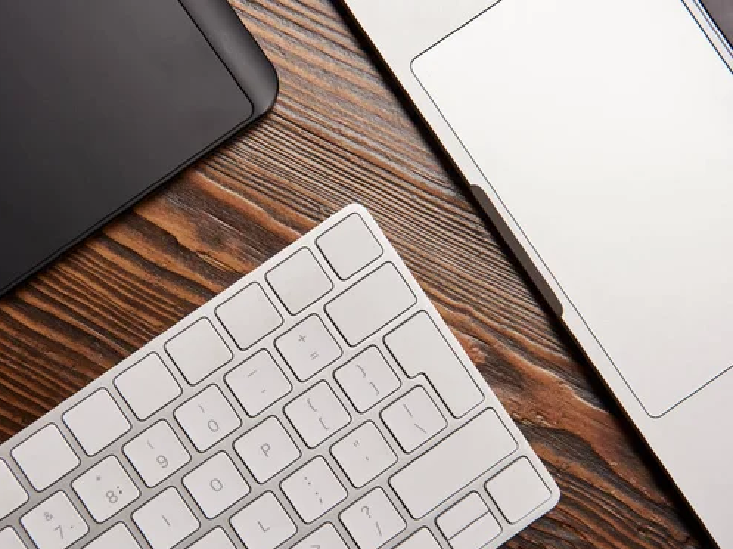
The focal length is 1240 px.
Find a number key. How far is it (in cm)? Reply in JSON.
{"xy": [105, 489], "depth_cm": 39.0}
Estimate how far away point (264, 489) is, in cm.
39.1
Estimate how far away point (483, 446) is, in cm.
39.3
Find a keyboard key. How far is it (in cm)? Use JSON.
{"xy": [453, 464], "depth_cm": 39.3}
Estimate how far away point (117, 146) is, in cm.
39.3
